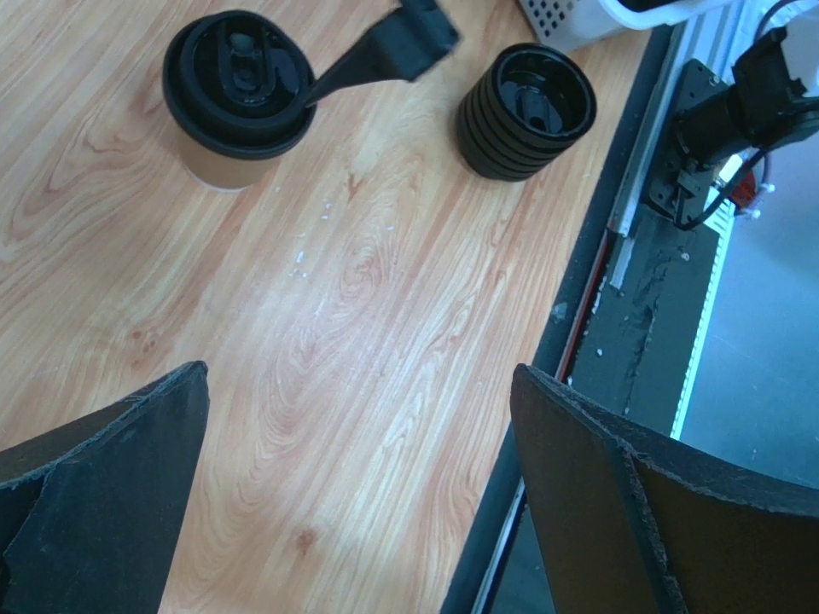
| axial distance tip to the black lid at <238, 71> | 216 millimeters |
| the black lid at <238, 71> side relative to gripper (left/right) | left |
